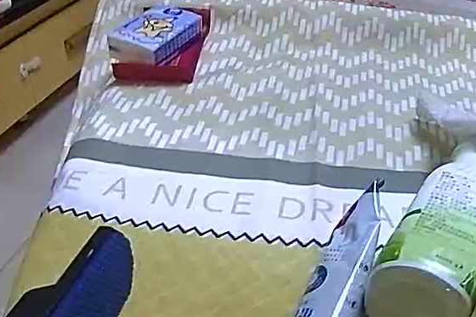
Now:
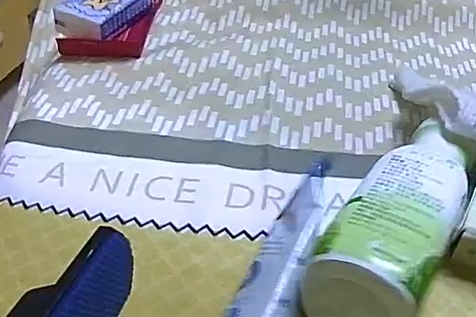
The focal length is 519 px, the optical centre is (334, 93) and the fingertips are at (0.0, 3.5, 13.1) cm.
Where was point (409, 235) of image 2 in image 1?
[464, 244]
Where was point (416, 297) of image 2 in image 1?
[473, 299]
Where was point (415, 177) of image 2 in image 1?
[464, 192]
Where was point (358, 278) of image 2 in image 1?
[423, 282]
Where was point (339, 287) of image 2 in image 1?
[403, 290]
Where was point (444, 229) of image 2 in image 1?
out of view
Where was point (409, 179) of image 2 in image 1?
[460, 194]
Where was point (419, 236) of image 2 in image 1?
[473, 245]
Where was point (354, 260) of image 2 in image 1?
[419, 266]
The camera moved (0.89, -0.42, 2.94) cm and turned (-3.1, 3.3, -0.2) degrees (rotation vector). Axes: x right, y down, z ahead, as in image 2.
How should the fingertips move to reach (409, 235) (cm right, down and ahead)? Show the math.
Match in image 1: (464, 244)
Lens distortion: too large to triangulate
Estimated depth ≈ 21.5 cm
Right of the camera ≈ 3.2 cm
Down from the camera ≈ 6.1 cm
Offset = (right, down, depth) - fingertips = (3.2, 6.1, 21.5) - (0.0, 3.5, 13.1) = (3.2, 2.6, 8.4) cm
Between the fingers? no
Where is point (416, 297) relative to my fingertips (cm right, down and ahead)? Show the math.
Match in image 1: (473, 299)
Lens distortion: too large to triangulate
Estimated depth ≈ 19.6 cm
Right of the camera ≈ 3.3 cm
Down from the camera ≈ 8.2 cm
Offset = (right, down, depth) - fingertips = (3.3, 8.2, 19.6) - (0.0, 3.5, 13.1) = (3.3, 4.7, 6.5) cm
Between the fingers? no
